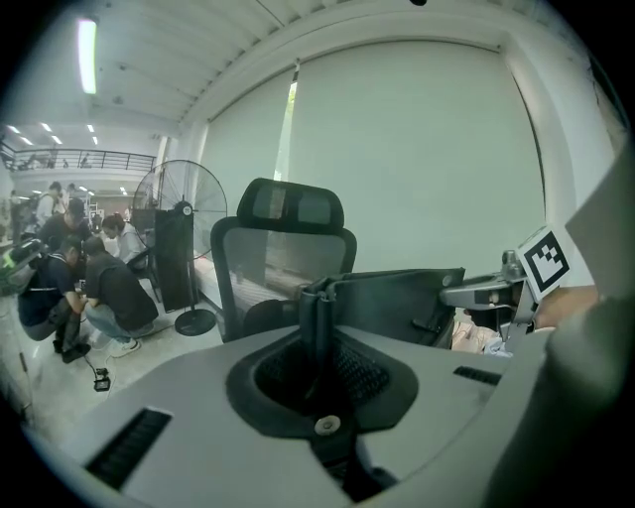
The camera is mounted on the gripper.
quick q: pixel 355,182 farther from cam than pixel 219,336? no
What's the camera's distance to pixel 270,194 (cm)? 49.1 cm
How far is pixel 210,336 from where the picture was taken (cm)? 101.8 cm
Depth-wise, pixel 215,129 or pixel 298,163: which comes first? pixel 298,163
